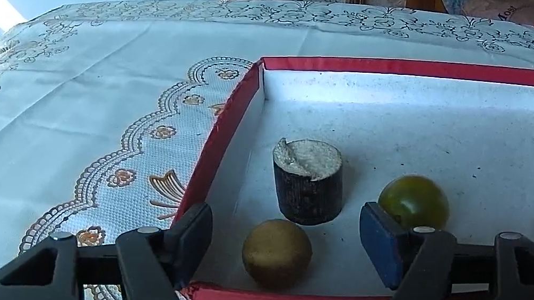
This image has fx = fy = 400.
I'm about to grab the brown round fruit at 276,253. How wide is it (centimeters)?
2.9
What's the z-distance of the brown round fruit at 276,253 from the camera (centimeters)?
15.0
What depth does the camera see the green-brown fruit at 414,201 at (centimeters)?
16.7
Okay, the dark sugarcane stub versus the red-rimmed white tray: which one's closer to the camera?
dark sugarcane stub
